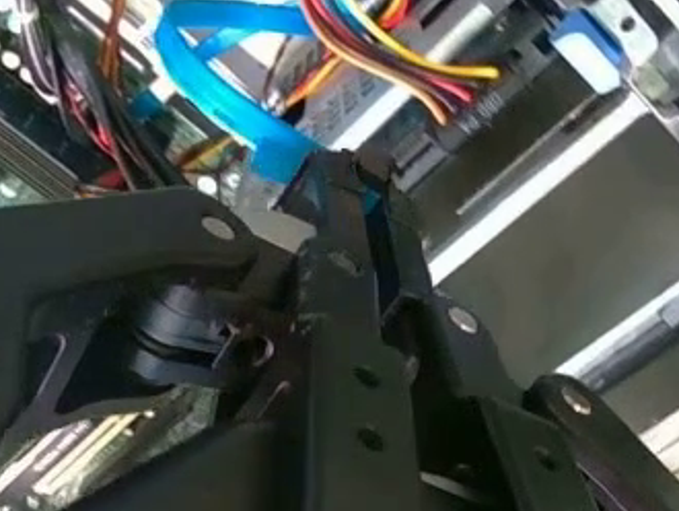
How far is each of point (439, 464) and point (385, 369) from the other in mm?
21

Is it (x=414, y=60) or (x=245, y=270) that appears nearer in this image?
(x=245, y=270)

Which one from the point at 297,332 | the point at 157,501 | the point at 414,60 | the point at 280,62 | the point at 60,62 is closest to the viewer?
the point at 157,501

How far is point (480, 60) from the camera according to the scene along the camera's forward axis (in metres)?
0.188

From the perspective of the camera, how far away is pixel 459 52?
0.624 feet

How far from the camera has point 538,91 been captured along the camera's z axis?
0.190 m

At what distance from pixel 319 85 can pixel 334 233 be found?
146mm

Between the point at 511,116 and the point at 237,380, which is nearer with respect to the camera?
the point at 237,380

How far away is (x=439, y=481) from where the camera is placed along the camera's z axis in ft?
0.307

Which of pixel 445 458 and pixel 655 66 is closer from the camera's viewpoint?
pixel 445 458

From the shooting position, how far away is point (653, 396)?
0.206 metres

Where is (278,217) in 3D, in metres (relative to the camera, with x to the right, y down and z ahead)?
(-0.010, -0.006, 0.129)

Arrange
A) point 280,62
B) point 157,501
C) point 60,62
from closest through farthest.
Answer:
1. point 157,501
2. point 60,62
3. point 280,62

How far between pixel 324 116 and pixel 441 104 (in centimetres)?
5.3

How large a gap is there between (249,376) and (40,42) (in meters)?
0.188

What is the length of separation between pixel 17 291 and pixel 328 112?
157 millimetres

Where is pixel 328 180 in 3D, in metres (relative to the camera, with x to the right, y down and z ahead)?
(-0.002, -0.013, 0.144)

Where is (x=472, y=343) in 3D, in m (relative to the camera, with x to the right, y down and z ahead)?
(0.020, 0.013, 0.122)

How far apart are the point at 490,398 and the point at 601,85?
9.4cm

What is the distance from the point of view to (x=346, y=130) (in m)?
0.200

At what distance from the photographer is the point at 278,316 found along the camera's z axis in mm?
112

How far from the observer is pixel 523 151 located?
19.7 cm

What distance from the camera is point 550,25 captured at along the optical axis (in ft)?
0.596
